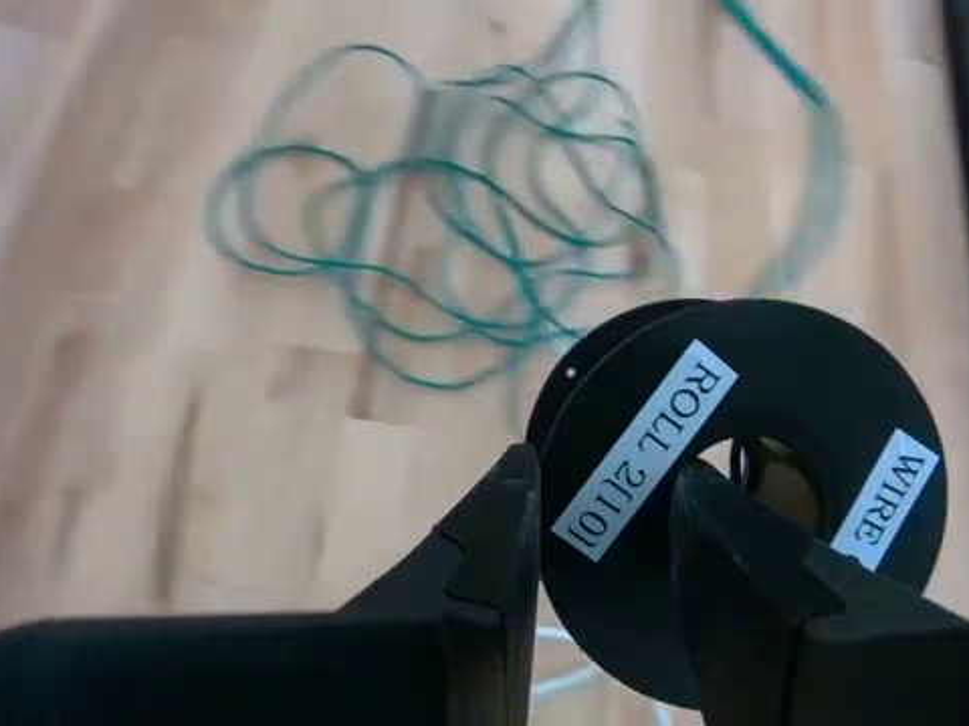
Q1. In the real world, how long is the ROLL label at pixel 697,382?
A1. 3.8 cm

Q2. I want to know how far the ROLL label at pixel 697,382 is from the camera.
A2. 10.6 cm

